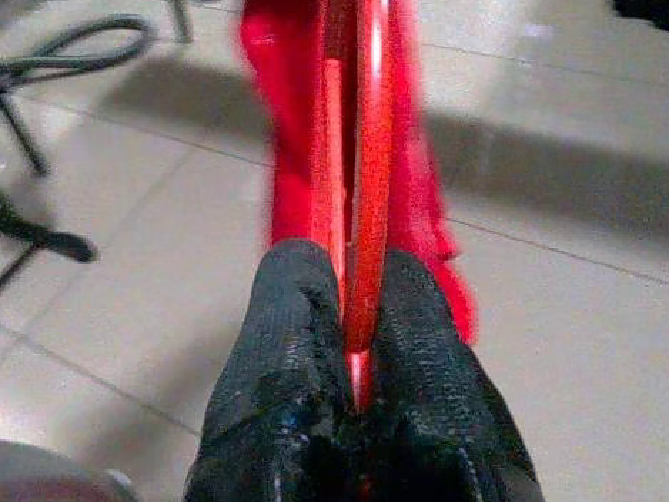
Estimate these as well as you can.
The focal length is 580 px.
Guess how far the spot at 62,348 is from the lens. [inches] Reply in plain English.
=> Looks like 37.0 in.
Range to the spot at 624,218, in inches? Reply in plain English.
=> Approximately 40.5 in.
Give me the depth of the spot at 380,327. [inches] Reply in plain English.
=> 2.8 in.
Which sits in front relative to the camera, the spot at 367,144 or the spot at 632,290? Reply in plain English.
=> The spot at 367,144, it seems.
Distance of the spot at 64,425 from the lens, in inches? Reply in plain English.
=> Roughly 33.8 in.
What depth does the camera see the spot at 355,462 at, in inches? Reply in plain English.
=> 2.4 in from the camera.
